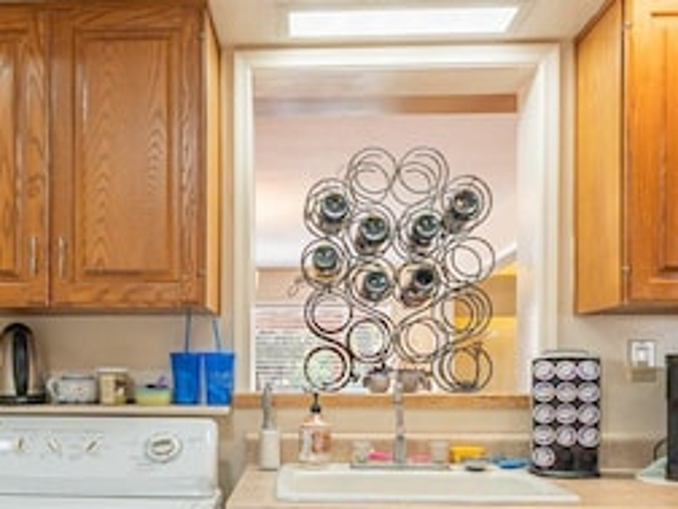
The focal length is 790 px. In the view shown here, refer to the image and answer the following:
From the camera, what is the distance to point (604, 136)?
2.25 metres

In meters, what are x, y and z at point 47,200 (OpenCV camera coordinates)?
(-0.75, -0.13, 2.00)

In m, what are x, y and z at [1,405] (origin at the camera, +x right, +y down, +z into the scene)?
(-0.94, 0.42, 2.07)

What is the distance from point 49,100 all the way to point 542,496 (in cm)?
153

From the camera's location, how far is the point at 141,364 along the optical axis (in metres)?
2.27

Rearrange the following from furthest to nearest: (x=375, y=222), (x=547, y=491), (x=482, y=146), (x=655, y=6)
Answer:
(x=482, y=146) > (x=375, y=222) > (x=655, y=6) > (x=547, y=491)

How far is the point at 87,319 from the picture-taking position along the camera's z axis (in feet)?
7.42

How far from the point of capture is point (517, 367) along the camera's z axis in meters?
2.55

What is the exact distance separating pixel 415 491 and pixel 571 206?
968mm

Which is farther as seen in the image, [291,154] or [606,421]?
[291,154]

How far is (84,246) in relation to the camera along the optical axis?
199 cm

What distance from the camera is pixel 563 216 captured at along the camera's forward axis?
2445 mm

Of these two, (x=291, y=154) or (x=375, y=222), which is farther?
(x=291, y=154)

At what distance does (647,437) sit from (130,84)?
1729 mm

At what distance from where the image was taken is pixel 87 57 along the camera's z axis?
81.4 inches

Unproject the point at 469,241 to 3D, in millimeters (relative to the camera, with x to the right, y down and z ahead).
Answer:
(412, -28, 2665)

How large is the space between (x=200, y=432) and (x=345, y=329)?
68 centimetres

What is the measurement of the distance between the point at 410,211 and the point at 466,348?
486 mm

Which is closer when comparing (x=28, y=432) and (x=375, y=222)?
(x=28, y=432)

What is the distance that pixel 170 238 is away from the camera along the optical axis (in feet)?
6.57

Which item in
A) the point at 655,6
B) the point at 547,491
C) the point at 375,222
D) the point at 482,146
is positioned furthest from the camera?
the point at 482,146

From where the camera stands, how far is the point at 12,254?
1978 mm

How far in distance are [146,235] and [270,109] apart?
0.81 metres
